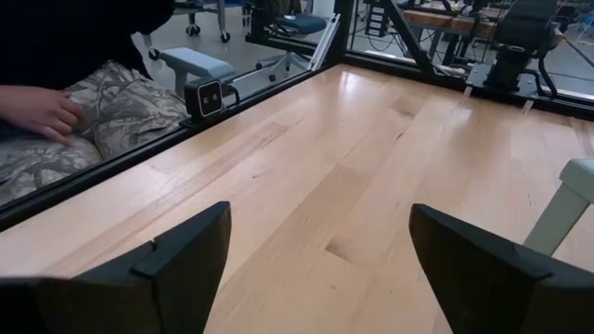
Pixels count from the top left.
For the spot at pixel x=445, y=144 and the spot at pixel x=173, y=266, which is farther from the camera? the spot at pixel x=445, y=144
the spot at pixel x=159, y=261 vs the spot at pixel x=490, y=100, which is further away the spot at pixel x=490, y=100
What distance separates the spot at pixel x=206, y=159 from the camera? 0.359 m
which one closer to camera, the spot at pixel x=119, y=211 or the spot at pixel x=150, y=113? the spot at pixel x=119, y=211
